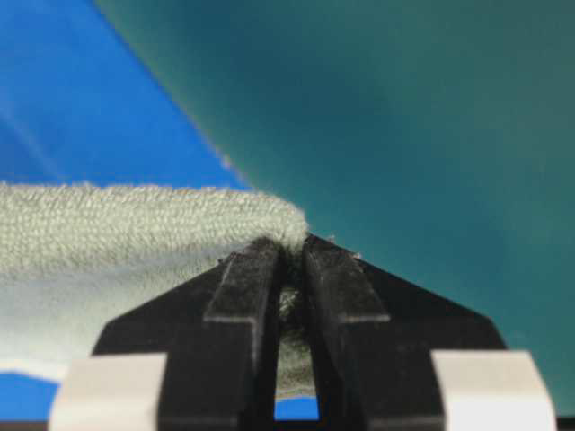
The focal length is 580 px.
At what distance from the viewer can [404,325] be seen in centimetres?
8.7

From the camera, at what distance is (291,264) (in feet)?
0.48

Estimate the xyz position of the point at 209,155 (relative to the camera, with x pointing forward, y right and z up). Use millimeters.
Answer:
(605, -77, 71)

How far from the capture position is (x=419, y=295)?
99mm

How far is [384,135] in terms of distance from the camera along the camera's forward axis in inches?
18.71

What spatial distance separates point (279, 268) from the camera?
0.13 meters

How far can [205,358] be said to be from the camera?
0.08 meters

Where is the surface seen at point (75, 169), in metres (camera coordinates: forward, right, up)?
(0.555, -0.198, 0.052)

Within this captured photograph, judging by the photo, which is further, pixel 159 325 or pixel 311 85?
pixel 311 85

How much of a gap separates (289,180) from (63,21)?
0.983ft

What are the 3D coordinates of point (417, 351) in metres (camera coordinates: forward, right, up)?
(0.080, 0.018, -0.017)

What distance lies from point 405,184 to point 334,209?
3.87 inches

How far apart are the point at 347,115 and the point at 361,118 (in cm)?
1.4

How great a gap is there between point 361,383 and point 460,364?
0.01 metres

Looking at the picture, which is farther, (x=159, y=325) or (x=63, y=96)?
(x=63, y=96)

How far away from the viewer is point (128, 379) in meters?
0.08

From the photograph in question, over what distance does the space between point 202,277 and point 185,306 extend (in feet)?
0.06

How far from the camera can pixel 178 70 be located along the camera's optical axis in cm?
60.3

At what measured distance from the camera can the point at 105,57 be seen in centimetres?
61.9

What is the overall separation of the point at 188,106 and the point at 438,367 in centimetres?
57.3

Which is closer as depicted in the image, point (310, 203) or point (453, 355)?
point (453, 355)
